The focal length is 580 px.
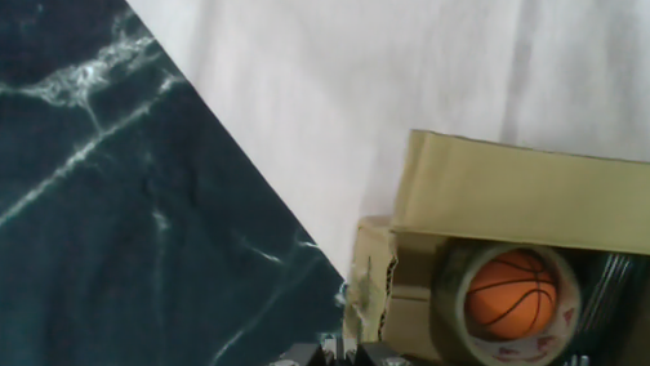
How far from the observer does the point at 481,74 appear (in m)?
0.431

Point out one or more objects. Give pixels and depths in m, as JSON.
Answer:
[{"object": "small orange basketball", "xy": [513, 290], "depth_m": 0.374}]

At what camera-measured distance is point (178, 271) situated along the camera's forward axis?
42.5 cm

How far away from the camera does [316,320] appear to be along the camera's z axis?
43.4cm

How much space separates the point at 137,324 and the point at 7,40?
0.708 feet

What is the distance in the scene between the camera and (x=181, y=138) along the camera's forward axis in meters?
0.421

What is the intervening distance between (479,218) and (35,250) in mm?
311

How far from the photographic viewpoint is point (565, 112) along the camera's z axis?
43.5cm

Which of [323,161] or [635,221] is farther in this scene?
[323,161]

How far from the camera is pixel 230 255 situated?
0.427 m

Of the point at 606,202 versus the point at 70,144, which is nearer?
the point at 606,202

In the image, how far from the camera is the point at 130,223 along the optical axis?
1.383 ft

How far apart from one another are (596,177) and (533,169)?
1.19 inches

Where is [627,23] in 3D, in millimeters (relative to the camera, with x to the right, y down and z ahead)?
(228, -120, 434)

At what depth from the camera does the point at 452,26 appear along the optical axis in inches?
16.87

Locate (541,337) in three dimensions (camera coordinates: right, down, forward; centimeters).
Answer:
(14.8, 10.6, 39.4)

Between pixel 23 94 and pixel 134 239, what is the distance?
0.124m
